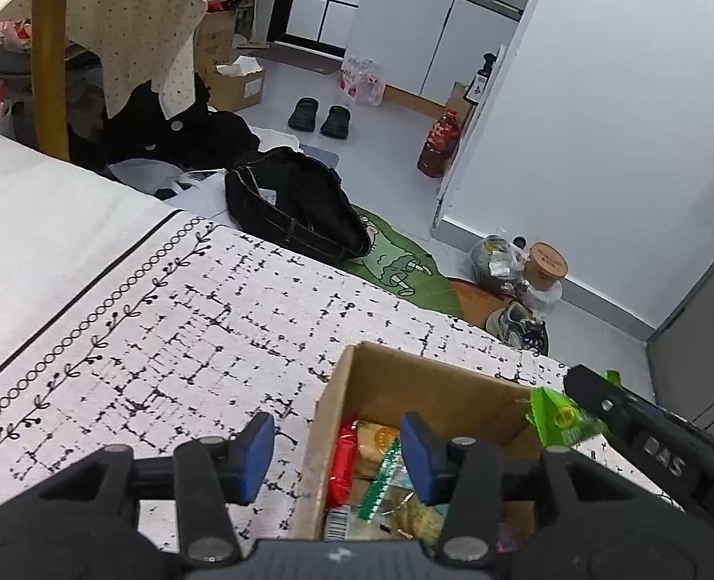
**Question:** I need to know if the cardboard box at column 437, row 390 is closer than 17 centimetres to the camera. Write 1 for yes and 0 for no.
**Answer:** 0

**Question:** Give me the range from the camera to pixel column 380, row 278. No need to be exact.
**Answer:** Around 118 centimetres

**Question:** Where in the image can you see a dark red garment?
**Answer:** I don't see a dark red garment.

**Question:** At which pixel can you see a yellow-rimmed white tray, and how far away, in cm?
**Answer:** I can't tell, because I don't see any yellow-rimmed white tray.

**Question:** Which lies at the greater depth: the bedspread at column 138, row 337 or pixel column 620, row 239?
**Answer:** Pixel column 620, row 239

